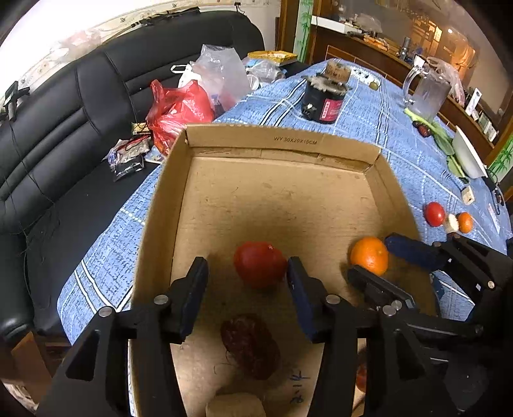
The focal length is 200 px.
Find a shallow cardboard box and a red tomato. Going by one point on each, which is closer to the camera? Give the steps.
Shallow cardboard box: at (282, 146), depth ≈ 17.2 cm
Red tomato: at (260, 265), depth ≈ 10.8 cm
Depths: 10.8 < 17.2
Closer to the camera: red tomato
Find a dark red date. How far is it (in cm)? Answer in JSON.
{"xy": [250, 345], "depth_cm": 8.6}
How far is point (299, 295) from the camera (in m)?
0.089
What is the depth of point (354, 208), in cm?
16.9
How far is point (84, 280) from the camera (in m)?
0.121
